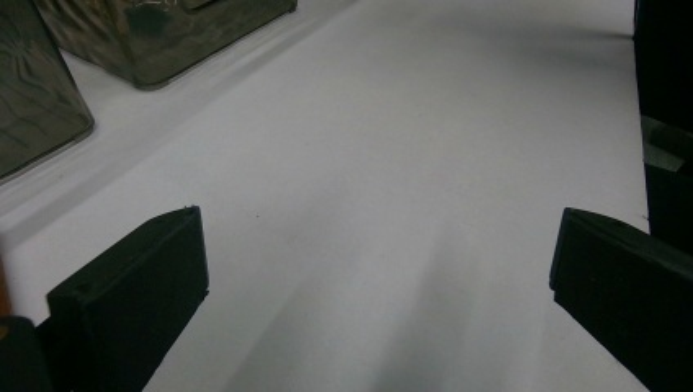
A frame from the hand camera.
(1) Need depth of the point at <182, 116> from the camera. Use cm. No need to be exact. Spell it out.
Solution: Nineteen centimetres
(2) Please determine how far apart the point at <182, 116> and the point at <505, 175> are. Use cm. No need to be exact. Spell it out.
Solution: Eighteen centimetres
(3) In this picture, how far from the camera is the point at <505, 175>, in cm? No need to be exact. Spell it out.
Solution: Nineteen centimetres
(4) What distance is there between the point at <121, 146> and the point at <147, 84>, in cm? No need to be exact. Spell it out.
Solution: Four centimetres
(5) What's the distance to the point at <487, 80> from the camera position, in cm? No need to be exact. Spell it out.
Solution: Twenty-five centimetres
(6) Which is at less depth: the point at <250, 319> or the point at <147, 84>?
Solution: The point at <250, 319>
